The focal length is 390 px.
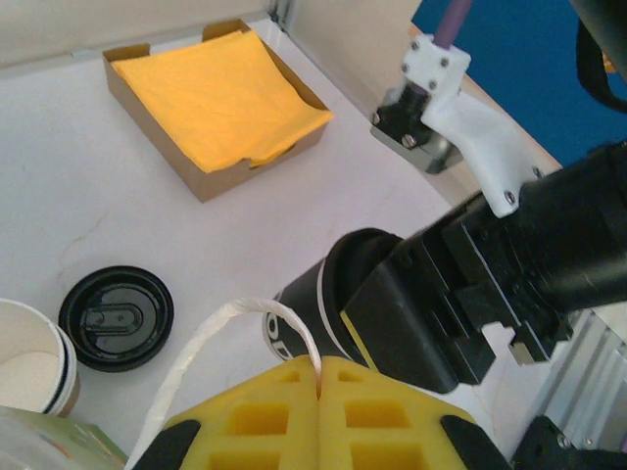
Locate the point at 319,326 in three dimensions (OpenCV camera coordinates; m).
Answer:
(0.003, 0.052, 0.219)

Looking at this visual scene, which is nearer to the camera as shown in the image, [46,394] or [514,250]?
[514,250]

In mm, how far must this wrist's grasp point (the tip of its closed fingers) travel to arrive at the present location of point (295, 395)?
22

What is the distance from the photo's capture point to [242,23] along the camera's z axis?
55.4cm

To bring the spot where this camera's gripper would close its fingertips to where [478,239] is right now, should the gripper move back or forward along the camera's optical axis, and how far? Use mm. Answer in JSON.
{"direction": "forward", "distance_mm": 47}

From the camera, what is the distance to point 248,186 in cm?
49.3

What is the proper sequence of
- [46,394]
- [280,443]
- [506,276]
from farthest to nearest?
1. [46,394]
2. [506,276]
3. [280,443]

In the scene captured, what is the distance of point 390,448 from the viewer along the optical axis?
0.192 ft

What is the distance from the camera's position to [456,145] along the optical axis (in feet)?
0.542

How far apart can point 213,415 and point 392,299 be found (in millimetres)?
104

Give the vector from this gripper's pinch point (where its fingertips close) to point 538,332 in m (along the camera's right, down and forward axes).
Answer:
(0.081, 0.001, 0.047)

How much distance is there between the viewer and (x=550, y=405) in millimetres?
479

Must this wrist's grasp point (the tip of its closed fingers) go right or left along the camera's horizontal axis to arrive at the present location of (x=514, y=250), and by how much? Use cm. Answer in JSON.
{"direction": "right", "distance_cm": 7.7}

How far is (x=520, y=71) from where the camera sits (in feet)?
1.641

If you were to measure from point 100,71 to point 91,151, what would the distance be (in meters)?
0.132

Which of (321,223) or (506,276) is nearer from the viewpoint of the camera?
(506,276)

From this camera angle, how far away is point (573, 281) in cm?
13.9

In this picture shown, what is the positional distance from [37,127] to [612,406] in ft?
2.634

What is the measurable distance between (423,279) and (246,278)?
0.305 m

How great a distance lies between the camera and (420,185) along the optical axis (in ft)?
1.949

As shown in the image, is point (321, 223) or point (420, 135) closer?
point (420, 135)

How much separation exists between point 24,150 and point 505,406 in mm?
629

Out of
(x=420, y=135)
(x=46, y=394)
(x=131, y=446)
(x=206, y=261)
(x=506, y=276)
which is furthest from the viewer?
(x=206, y=261)

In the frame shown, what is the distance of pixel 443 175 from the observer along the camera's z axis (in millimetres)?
644

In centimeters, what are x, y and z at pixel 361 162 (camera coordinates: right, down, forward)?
(7.2, -10.8, 57.7)

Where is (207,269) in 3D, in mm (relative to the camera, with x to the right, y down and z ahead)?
(-118, 39, 424)

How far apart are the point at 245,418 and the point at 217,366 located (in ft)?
1.100
